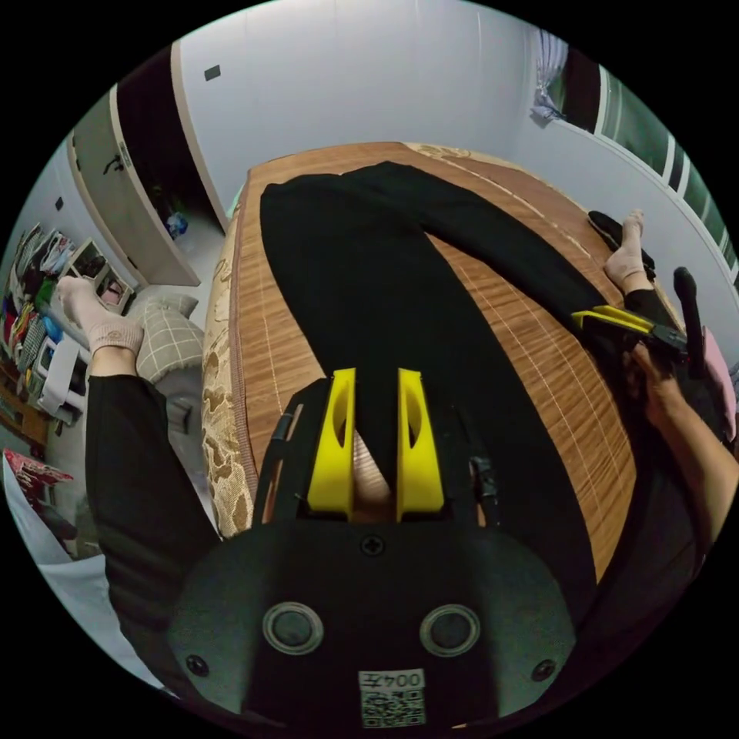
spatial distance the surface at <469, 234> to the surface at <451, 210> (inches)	3.9
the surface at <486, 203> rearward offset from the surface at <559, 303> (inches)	5.0
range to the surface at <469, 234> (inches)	12.3
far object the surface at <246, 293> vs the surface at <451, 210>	surface at <451, 210>
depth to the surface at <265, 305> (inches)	10.4
